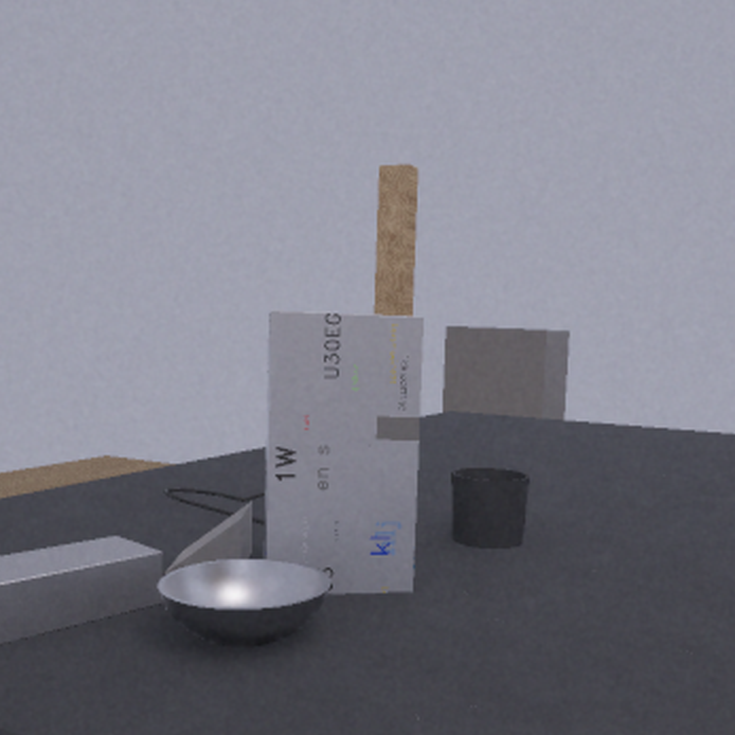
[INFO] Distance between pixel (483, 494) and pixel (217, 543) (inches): 8.7 inches
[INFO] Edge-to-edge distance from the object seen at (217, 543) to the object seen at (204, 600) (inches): 2.7 inches
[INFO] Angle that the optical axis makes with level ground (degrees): 3 deg
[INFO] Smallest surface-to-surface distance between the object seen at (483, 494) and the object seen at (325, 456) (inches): 3.7 inches
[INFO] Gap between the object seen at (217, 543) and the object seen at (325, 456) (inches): 0.6 inches
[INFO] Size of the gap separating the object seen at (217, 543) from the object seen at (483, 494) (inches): 6.7 inches
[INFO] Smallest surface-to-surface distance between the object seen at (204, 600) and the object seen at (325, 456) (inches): 0.8 inches
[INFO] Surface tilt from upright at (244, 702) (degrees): 90 deg
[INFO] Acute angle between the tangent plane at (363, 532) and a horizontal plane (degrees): 90 deg
